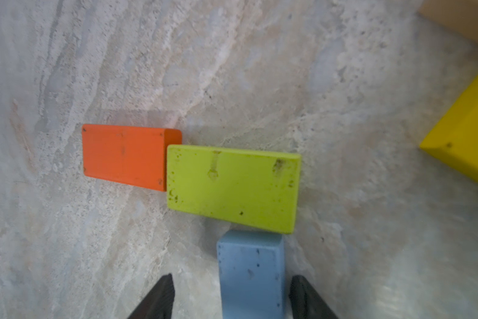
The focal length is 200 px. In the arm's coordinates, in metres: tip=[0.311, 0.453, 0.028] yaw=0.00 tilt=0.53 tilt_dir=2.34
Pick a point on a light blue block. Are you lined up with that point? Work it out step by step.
Light blue block: at (252, 288)
Spot straight below the gripper: (237, 286)
Gap right in the image ≈ 0.007 m
Gap up in the image ≈ 0.000 m
Image right, in the arm's axes = (cos(yaw), sin(yaw)) = (cos(0.00), sin(0.00)) = (1.000, 0.000)
Image up, in the arm's axes = (-sin(yaw), cos(yaw)) = (0.000, 1.000)
Move = gap right · image right + gap up · image up = 0.007 · (1.000, 0.000) + 0.000 · (0.000, 1.000) = (0.007, 0.000) m
Target = tip + move = (0.311, 0.453) + (0.007, 0.000) = (0.318, 0.453) m
Distance to move = √(0.007² + 0.000²) = 0.007 m
Lined up (within 0.02 m)? 0.007 < 0.02, so yes
